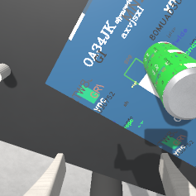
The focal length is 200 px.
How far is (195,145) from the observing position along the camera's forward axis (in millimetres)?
355

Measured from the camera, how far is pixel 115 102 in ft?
1.070

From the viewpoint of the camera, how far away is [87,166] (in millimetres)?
392

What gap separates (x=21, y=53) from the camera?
30.3cm

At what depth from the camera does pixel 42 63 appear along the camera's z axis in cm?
30.7

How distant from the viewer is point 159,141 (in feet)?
1.166
